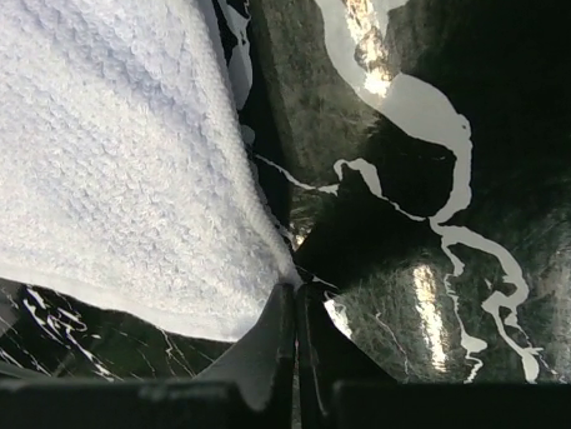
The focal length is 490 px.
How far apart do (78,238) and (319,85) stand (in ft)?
0.383

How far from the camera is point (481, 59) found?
85 mm

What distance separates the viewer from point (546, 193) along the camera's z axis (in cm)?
9.5

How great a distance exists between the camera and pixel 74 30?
11.7cm

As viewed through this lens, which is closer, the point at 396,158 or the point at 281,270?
the point at 396,158

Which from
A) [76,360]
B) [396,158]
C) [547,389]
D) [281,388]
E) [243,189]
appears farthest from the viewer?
[76,360]

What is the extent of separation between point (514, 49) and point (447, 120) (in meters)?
0.018

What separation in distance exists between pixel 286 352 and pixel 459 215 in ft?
0.159

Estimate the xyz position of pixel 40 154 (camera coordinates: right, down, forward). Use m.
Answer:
(-0.076, -0.019, 0.156)

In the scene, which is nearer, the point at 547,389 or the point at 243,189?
the point at 547,389

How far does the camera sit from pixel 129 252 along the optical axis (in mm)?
170

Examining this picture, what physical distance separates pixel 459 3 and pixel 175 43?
5.8cm

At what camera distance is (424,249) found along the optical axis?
4.65 inches

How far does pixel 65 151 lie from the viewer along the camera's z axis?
0.150 meters

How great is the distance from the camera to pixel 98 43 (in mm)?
116

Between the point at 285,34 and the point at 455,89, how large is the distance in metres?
0.035

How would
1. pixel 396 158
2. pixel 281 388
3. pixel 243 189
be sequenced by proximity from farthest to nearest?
1. pixel 243 189
2. pixel 396 158
3. pixel 281 388

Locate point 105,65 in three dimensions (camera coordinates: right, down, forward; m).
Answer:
(-0.043, -0.036, 0.120)

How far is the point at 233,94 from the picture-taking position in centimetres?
11.3

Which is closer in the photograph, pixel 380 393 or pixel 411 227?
pixel 380 393

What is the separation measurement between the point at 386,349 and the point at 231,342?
0.196 ft

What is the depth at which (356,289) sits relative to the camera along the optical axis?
138 mm

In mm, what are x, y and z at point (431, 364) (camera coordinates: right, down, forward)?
(44, 45, 145)
